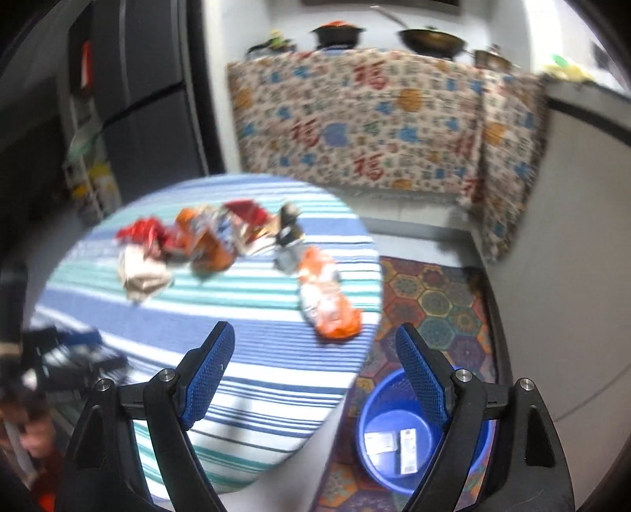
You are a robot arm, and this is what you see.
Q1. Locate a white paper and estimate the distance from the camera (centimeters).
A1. (142, 276), 23.0 centimeters

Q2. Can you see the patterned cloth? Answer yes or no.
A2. yes

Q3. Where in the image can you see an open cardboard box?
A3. There isn't an open cardboard box in this view.

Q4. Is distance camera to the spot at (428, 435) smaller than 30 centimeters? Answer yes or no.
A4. no

